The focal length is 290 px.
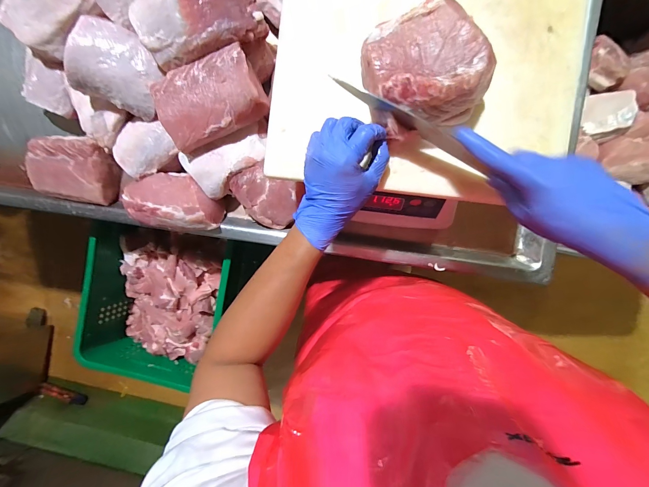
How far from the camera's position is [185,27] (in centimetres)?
43.8

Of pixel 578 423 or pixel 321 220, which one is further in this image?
pixel 321 220

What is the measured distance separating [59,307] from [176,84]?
63.49 inches

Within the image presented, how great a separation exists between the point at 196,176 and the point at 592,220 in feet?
1.801

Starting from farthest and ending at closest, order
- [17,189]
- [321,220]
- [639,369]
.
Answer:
1. [639,369]
2. [17,189]
3. [321,220]

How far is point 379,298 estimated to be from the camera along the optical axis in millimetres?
394

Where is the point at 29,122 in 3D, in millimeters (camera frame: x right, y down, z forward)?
(-610, -249, 600)

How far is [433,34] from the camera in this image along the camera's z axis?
0.989 feet

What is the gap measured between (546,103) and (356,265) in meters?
0.506

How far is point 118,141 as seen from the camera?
543 mm

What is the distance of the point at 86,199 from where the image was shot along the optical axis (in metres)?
0.567

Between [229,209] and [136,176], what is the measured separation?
172mm

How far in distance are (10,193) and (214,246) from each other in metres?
0.401

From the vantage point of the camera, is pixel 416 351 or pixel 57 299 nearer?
pixel 416 351

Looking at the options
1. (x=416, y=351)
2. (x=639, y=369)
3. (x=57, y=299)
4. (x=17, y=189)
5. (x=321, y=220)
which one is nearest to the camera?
(x=416, y=351)

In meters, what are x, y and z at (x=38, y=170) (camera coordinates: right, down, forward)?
(-0.545, -0.138, 0.554)

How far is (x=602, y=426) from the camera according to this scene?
185 millimetres

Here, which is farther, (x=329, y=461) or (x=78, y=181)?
(x=78, y=181)

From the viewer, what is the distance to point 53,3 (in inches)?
18.24

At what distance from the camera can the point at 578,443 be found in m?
0.173

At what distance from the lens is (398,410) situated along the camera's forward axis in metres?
0.199

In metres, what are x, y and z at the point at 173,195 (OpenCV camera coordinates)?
(-0.268, -0.085, 0.516)

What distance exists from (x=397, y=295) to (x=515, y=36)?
1.170 ft
